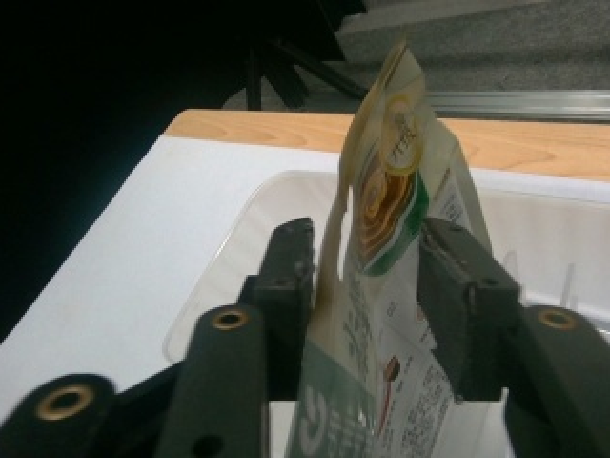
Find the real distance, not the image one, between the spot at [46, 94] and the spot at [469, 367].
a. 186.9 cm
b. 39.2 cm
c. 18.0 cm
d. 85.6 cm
d.

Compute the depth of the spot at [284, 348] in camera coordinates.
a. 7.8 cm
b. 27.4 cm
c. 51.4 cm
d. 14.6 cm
a.

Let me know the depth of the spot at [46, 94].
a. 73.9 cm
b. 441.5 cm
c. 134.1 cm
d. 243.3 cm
a.

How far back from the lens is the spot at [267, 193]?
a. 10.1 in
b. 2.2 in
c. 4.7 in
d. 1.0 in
a.

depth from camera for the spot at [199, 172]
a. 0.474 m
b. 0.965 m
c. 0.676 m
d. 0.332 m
a.

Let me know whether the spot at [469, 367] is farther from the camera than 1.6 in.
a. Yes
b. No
a.

